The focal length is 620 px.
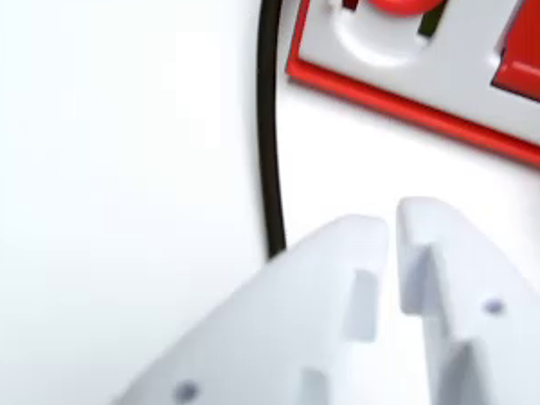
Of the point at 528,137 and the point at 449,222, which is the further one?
the point at 528,137

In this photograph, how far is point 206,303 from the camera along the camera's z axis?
0.145 metres

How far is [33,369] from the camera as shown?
0.150 metres

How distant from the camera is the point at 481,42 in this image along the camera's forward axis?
116mm

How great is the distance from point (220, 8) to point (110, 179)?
0.158 ft

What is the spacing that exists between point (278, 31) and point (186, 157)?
37 millimetres

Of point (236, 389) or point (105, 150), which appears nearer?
point (236, 389)

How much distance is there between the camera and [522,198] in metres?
0.137

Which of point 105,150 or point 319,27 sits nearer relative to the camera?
point 319,27

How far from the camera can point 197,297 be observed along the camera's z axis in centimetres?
14.5

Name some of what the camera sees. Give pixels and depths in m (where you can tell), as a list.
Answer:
- black cable (270, 33)
- red-and-white game board (357, 42): 0.128 m

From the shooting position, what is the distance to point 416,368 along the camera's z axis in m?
0.138

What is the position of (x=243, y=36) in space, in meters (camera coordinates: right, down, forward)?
(-0.006, -0.039, 0.146)

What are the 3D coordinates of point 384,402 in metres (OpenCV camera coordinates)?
(0.025, 0.044, 0.139)

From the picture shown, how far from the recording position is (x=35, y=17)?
154 millimetres

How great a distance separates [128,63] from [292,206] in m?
0.052

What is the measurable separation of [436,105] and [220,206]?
2.12 inches

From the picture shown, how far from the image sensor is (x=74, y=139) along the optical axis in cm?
15.1
